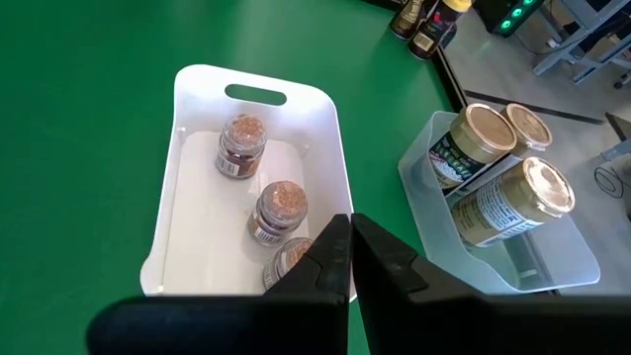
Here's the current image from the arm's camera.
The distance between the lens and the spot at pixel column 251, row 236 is 290 mm.
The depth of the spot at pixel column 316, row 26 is 509 mm.
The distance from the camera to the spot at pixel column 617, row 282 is 1760 mm.
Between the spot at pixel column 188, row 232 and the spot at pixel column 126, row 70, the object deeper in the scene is the spot at pixel column 126, row 70.
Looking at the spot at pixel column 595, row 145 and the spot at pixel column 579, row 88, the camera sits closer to the spot at pixel column 595, row 145.
